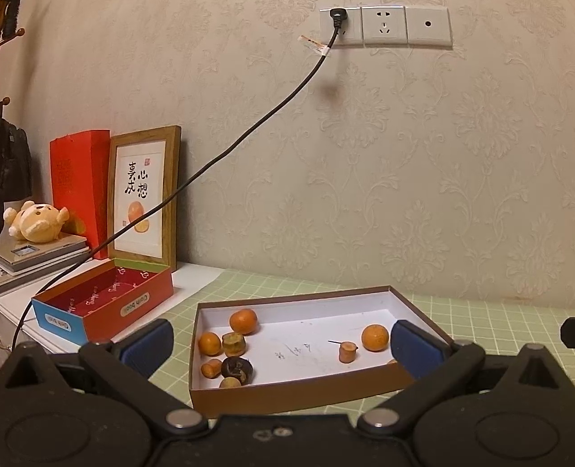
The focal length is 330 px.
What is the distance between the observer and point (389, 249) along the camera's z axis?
2.112 ft

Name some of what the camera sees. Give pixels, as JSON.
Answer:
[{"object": "empty red box", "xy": [108, 304]}]

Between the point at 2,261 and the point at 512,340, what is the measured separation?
1.148 meters

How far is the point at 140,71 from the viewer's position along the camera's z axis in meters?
0.775

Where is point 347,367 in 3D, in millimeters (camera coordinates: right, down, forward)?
(79, 175, 408)

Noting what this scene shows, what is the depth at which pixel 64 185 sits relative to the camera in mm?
838

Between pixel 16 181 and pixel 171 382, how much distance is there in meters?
1.095

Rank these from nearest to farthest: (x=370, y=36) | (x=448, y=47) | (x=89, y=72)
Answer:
(x=448, y=47)
(x=370, y=36)
(x=89, y=72)

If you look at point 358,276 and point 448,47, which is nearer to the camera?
point 448,47

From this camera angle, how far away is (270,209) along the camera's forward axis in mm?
722

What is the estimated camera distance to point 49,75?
3.113 ft

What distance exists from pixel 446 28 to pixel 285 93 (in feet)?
1.165

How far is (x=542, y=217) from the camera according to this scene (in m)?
0.507

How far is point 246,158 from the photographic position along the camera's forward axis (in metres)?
0.715

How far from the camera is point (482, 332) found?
0.466 meters

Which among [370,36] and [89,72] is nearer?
[370,36]

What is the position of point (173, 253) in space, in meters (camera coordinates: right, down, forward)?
(-0.268, 0.045, 0.753)

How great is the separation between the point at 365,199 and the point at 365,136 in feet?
0.405
